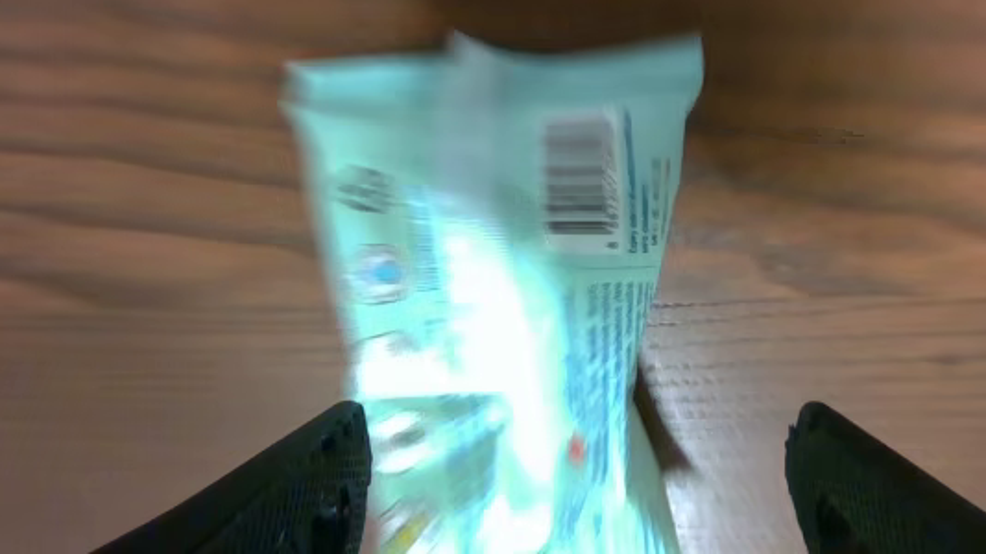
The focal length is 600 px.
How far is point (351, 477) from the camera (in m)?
0.090
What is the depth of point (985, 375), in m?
0.149
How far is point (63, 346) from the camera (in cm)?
15.2
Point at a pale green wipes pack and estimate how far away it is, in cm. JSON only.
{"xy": [492, 156], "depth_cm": 12.1}
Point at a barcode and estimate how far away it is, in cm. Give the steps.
Position in the image: (582, 202)
Edges: (580, 117), (583, 250)
Apparent span = sqrt((583 - 580)^2 + (250 - 117)^2) = 133 px
True span: about 2.7 cm
Distance = focal length * true span / apparent span = 600 * 2.7 / 133 = 12.2 cm
